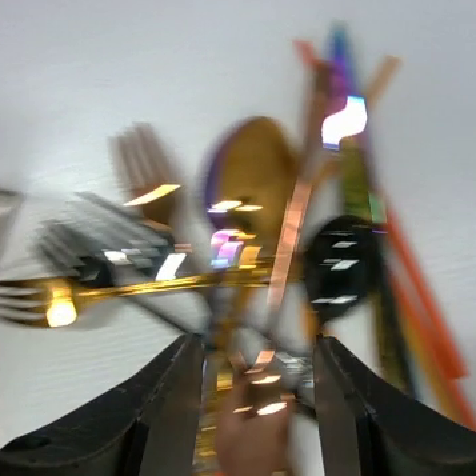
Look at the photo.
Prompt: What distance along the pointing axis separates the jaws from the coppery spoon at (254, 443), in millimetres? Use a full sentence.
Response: For the fingertips to be even with the coppery spoon at (254, 443), the arm must advance 20 millimetres.

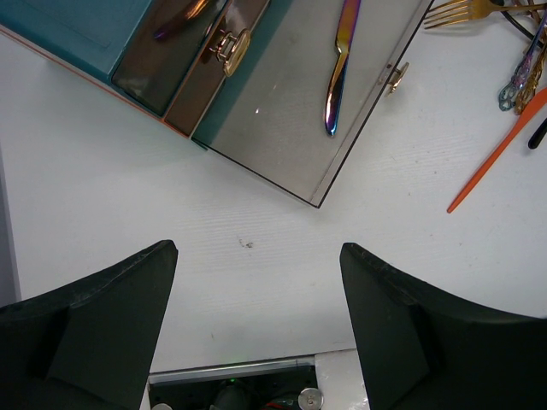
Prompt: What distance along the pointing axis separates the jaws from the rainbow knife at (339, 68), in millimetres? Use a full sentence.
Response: For the fingertips to be even with the rainbow knife at (339, 68), the arm must advance 289 millimetres.

